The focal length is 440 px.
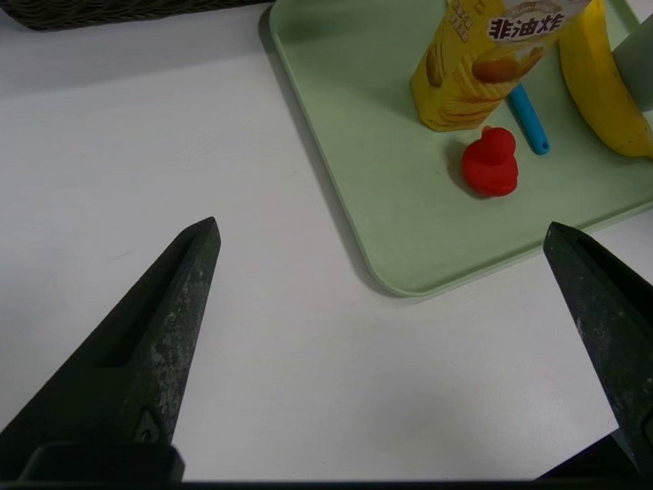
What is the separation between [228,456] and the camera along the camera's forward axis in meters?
0.260

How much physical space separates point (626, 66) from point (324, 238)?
314 mm

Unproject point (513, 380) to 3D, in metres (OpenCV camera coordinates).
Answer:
(0.135, 0.097, 0.306)

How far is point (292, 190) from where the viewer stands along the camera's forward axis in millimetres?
320

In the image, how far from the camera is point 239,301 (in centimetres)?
28.9

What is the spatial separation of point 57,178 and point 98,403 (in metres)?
0.274

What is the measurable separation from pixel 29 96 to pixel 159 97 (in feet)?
0.273

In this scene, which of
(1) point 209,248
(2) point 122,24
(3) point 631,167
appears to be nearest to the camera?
(1) point 209,248

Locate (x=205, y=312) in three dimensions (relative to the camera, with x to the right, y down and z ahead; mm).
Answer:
(-77, 43, 283)

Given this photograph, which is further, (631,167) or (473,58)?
(631,167)

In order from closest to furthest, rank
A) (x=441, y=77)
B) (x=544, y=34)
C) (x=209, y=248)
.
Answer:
1. (x=209, y=248)
2. (x=544, y=34)
3. (x=441, y=77)

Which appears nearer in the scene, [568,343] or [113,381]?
[113,381]

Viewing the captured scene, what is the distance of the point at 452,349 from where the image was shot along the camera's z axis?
30.5 centimetres

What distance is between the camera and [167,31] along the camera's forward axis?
343 mm

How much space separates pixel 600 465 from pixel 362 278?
222mm

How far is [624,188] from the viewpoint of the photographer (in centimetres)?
37.8

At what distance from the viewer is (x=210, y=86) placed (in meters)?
0.335

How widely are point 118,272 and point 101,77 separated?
146 millimetres

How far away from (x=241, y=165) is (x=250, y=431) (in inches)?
7.04

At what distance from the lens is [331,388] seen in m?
0.282

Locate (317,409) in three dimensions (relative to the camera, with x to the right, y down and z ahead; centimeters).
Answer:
(-0.5, 10.4, 27.7)

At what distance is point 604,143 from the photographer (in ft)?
1.260

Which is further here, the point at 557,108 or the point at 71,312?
the point at 557,108
